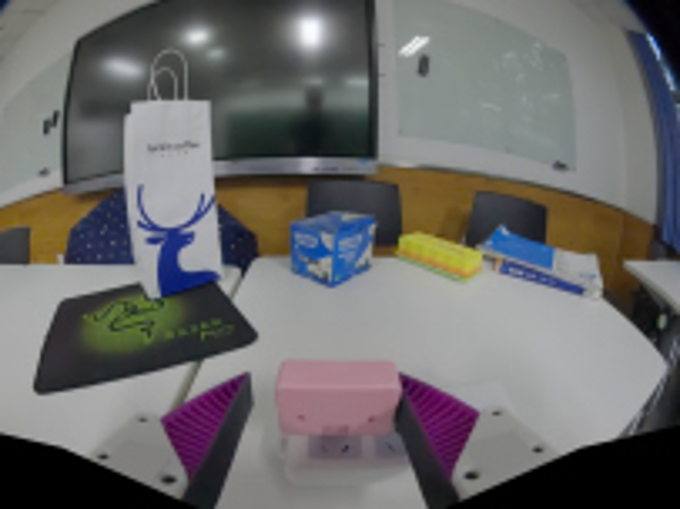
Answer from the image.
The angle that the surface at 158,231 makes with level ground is 87°.
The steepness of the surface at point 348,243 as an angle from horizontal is 90°.
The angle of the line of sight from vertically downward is 70°.
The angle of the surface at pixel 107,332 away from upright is 89°.
